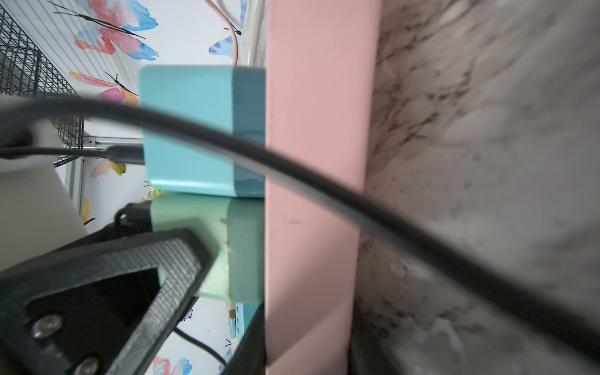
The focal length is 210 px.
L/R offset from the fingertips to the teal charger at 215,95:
Left by 2.6cm
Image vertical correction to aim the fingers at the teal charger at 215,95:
Up
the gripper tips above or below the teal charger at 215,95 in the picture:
Below
